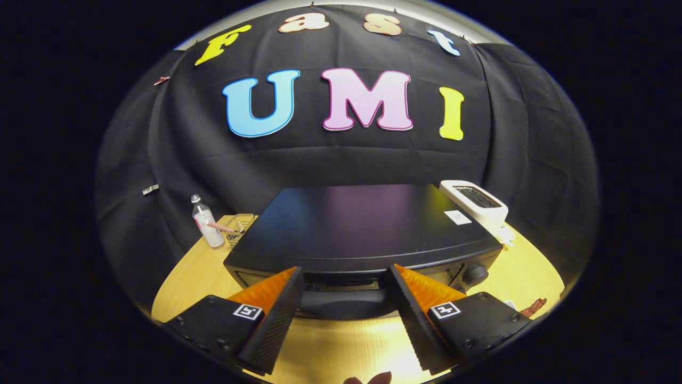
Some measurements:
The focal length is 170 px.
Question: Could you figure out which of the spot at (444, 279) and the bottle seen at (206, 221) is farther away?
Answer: bottle seen at (206, 221)

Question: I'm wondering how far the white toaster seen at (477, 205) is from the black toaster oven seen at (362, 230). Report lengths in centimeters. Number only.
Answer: 28.2

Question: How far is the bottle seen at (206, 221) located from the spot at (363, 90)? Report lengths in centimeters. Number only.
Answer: 66.9

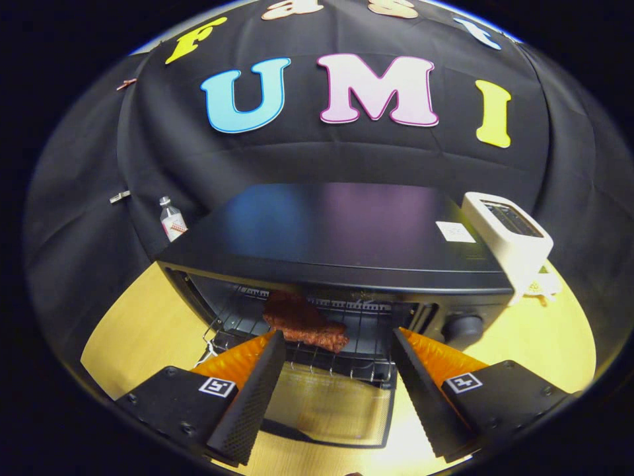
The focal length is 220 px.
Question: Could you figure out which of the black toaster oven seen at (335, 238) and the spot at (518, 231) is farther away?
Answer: spot at (518, 231)

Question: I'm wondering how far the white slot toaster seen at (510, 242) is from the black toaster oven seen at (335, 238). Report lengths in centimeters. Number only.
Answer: 23.9

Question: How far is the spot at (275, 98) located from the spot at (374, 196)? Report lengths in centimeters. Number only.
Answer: 52.7

